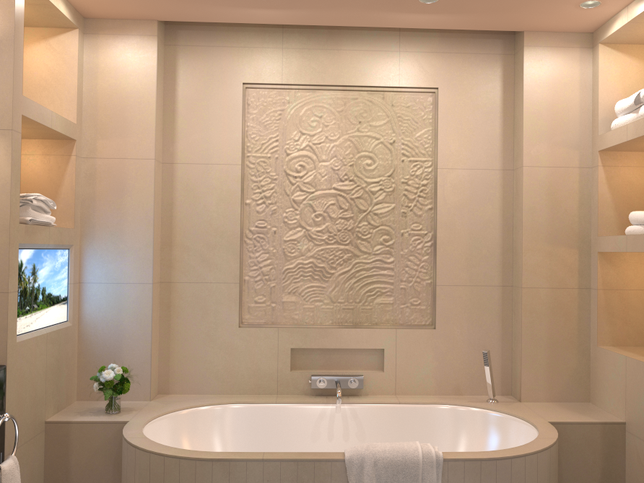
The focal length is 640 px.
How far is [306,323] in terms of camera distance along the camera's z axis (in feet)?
11.5

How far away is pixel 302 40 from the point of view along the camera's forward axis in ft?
11.5

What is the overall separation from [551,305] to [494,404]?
1.97 feet

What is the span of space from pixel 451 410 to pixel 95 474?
1.74 meters

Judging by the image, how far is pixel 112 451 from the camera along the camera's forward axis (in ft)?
9.57

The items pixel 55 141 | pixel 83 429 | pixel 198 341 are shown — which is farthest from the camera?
pixel 198 341

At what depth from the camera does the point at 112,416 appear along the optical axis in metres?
3.00

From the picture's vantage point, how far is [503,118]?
3.50m

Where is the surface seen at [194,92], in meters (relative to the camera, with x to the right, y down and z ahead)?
(-0.69, -0.80, 3.48)

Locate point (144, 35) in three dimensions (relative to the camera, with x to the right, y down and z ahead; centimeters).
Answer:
(-91, -106, 333)

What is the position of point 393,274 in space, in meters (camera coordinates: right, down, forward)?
(0.39, 0.18, 3.51)

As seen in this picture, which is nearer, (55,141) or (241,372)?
(55,141)

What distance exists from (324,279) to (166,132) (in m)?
1.16

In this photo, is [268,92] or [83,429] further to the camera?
[268,92]

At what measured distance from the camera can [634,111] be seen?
295 cm

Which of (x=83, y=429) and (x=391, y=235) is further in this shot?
(x=391, y=235)

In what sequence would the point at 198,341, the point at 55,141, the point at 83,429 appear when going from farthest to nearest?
the point at 198,341, the point at 55,141, the point at 83,429

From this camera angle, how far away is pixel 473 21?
128 inches

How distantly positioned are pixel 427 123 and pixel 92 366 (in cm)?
219

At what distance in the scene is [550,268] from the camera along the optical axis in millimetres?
3345

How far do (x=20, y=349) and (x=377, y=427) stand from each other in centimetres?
172

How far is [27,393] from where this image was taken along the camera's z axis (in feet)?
8.94

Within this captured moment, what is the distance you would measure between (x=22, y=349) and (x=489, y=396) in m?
2.24
